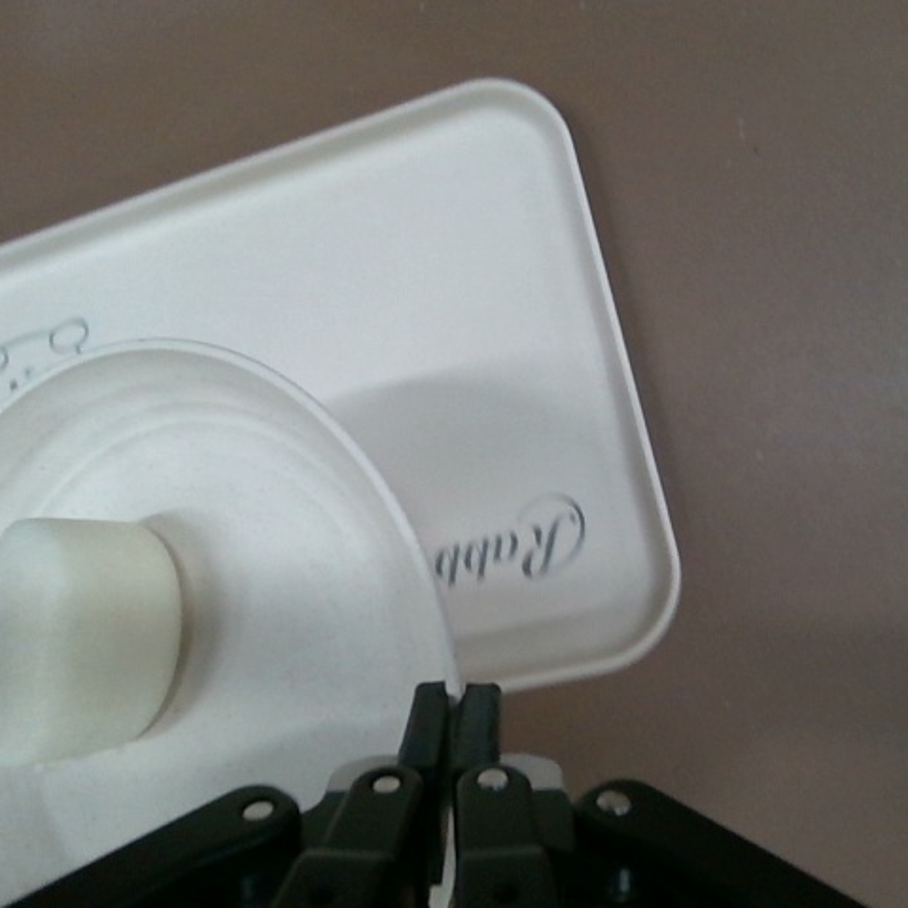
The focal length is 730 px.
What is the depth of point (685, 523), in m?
0.256
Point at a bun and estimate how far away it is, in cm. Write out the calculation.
Pixel: (76, 644)
Edge pixels: (72, 756), (83, 520)
Apparent size = sqrt((83 - 72)**2 + (756 - 520)**2) = 236 px
Real size ~ 5.7 cm
Depth = focal length * real size / apparent size = 730 * 5.7 / 236 = 17.6 cm
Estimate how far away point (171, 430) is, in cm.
19.5
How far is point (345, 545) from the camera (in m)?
0.186
